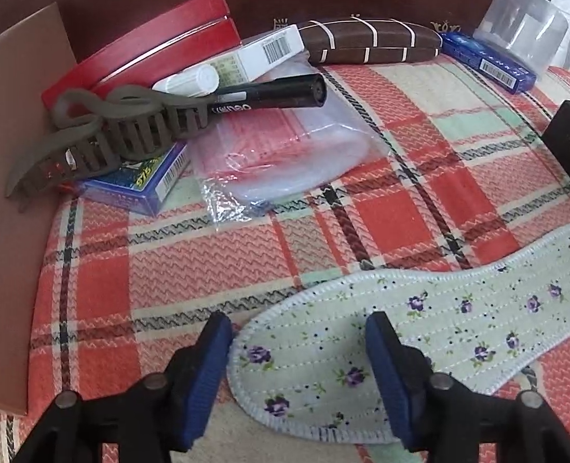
Input: Point (69, 240) is how far from the camera? Report lengths in centimeters.
Output: roughly 14.5 centimetres
Input: what depth is point (380, 233) at
Report lengths in centimeters.
Output: roughly 14.2 centimetres
Input: I'm wondering how far point (402, 257) is from point (413, 350). Report lengths in centimeters.
Output: roughly 5.6 centimetres
Input: Quick one: depth of point (402, 257)? Report lengths in centimeters.
Output: roughly 13.3 centimetres
Input: Of point (229, 448) and point (124, 150), which is a longer way from the camera?
Output: point (124, 150)
Input: Compute the depth of point (510, 396) in camera coordinates. Report lengths in centimeters.
Output: roughly 9.1 centimetres
Input: How far into the scene is point (413, 350), counting from the camera? Report lengths in centimeters.
Output: roughly 8.5 centimetres
